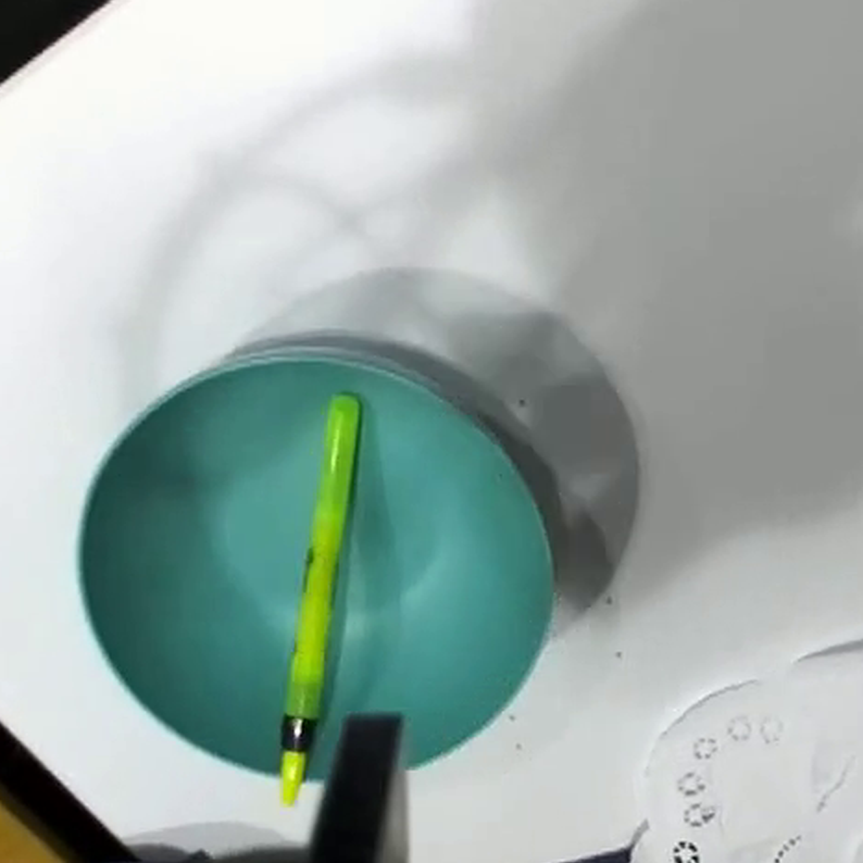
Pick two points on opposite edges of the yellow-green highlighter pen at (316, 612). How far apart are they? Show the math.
True span ≈ 16.1 cm
Edge pixels: (289, 805), (347, 394)
Span in the image = √((347 − 289)² + (805 − 394)²) = 415 px
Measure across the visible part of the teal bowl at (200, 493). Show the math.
True span ≈ 17.0 cm
Edge pixels: (84, 592), (543, 533)
Span in the image = √((543 − 84)² + (592 − 533)²) = 463 px
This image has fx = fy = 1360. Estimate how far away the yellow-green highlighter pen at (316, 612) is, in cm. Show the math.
Depth = focal length × true span ÷ span in the image = 1360 × 16.1 ÷ 415 = 52.8 cm
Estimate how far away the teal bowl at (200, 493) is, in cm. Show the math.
Depth = focal length × true span ÷ span in the image = 1360 × 17.0 ÷ 463 = 49.9 cm
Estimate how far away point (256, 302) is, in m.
0.510
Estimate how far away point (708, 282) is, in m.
0.518
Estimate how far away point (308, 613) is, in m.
0.524
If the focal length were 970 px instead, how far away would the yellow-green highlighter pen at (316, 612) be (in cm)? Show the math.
Depth = focal length × true span ÷ span in the image = 970 × 16.1 ÷ 415 = 37.6 cm
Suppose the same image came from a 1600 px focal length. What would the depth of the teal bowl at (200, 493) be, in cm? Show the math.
Depth = focal length × true span ÷ span in the image = 1600 × 17.0 ÷ 463 = 58.7 cm
